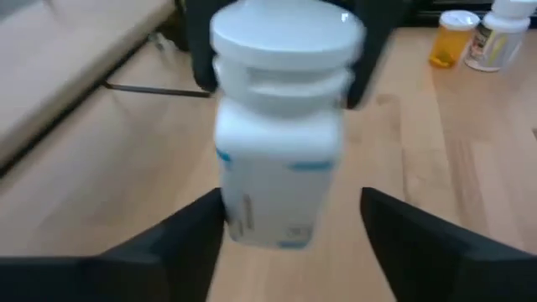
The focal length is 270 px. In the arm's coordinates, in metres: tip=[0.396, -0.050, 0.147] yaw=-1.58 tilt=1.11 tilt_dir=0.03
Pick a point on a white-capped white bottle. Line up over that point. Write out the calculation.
White-capped white bottle: at (281, 126)
Where the gripper would land: (296, 201)
Gap right in the image: about -0.004 m
Gap up in the image: about -0.007 m, after correcting for the viewing angle (in raw pixels, the point is above the landing spot)
Image right, in the arm's axes = (cos(yaw), sin(yaw)) = (cos(-1.58), sin(-1.58)) = (-0.009, -1.000)
Image up, in the arm's axes = (-sin(yaw), cos(yaw)) = (1.000, -0.009)
Move = gap right * image right + gap up * image up = -0.004 * (-0.009, -1.000) + (-0.007) * (1.000, -0.009) = (-0.007, 0.004) m
Goal = tip + move = (0.396, -0.050) + (-0.007, 0.004) = (0.389, -0.046) m
Distance to move = sqrt((-0.007)^2 + 0.004^2) = 0.008 m
Already lined up (within 0.02 m)? 0.008 < 0.02, so yes
